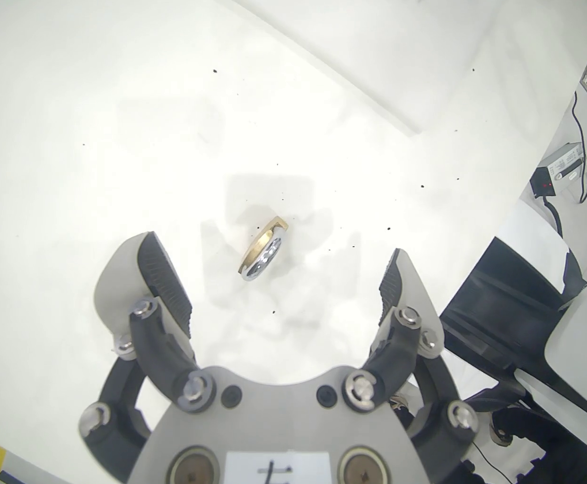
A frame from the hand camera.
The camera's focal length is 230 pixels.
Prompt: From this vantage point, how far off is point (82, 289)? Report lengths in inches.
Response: Point (82, 289) sits about 6.5 in away.

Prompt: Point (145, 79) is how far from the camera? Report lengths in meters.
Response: That's 0.146 m.

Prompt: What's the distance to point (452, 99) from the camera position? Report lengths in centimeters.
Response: It's 18.1 cm away.

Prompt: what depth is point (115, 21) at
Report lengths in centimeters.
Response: 13.5 cm or so.

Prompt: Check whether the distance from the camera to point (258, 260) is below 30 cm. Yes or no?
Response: Yes

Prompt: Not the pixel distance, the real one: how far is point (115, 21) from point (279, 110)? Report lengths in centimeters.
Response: Estimated: 12.9 cm.

